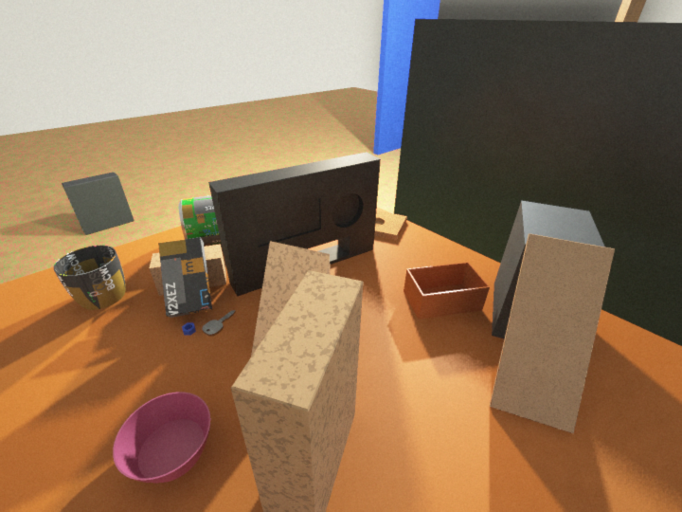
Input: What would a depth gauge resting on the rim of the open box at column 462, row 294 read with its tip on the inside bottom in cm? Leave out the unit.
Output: 3.6
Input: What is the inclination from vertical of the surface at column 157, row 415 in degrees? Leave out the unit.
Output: 22
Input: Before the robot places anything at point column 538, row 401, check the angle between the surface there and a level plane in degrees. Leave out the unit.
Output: 53
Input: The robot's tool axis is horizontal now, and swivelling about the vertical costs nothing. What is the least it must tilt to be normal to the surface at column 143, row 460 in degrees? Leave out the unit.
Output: 89
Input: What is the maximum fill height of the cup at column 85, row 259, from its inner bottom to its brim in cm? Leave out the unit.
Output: 5.4
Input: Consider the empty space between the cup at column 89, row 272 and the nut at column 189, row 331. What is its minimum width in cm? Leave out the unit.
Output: 10.7
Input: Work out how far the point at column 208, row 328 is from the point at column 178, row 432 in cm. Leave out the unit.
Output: 12.2
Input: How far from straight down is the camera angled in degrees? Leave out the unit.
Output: 56
